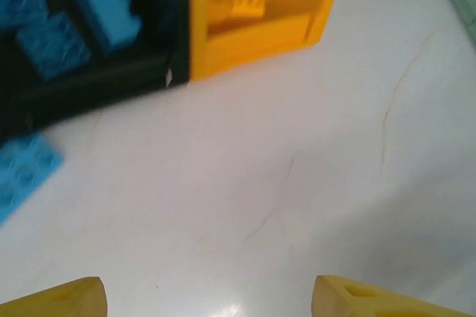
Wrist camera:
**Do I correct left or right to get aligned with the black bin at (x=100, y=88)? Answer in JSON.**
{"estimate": "left"}

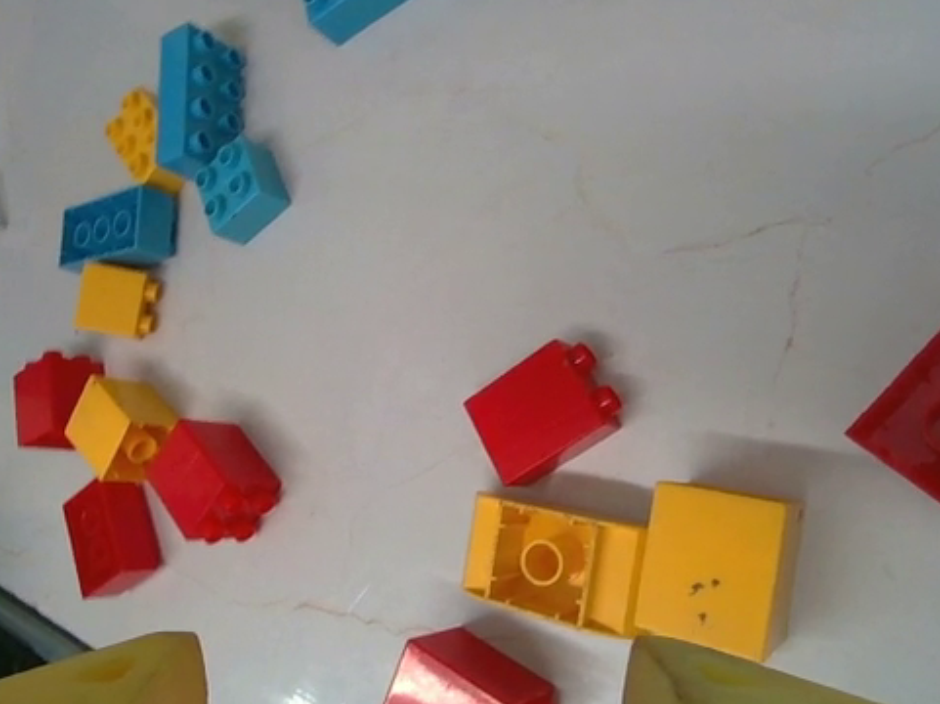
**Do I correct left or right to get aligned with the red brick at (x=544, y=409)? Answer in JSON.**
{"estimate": "right"}

